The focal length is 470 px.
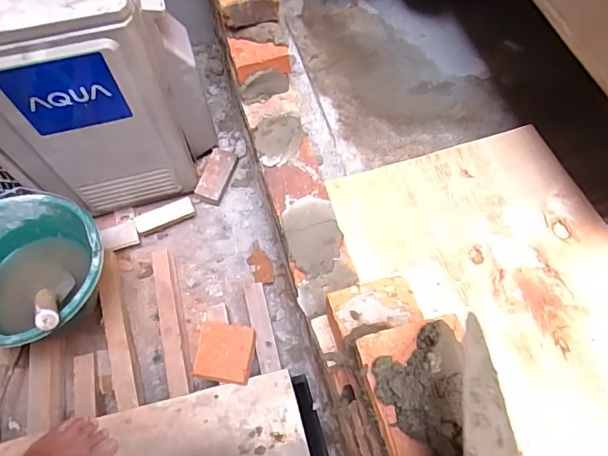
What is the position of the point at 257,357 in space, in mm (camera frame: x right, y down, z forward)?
(-89, 249, 903)

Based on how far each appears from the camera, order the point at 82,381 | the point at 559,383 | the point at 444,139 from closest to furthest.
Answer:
the point at 559,383 < the point at 82,381 < the point at 444,139

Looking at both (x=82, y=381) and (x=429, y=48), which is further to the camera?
(x=429, y=48)

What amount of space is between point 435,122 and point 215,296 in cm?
62.5

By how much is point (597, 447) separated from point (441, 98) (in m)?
0.767

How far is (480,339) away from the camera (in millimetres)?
309

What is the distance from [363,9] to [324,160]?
0.504 m

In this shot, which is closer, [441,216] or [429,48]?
[441,216]

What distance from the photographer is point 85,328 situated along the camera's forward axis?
96.3 cm

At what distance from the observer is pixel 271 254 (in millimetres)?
1051

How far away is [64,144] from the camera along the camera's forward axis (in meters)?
0.796

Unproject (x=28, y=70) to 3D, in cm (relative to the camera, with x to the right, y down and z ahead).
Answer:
(-37.1, -21.3, 63.2)

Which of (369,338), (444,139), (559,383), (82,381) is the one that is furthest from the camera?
(444,139)

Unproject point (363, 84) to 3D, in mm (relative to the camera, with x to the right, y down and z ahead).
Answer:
(143, -343, 1121)

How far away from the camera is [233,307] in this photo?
99.8 cm

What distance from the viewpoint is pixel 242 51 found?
0.831 metres

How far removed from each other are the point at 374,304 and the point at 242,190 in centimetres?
66.2

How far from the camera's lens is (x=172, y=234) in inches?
42.07

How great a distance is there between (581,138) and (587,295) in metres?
0.387

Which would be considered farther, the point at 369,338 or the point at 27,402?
the point at 27,402

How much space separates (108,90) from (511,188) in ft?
2.495

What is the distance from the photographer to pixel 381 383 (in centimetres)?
40.1

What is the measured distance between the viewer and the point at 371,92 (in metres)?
1.119
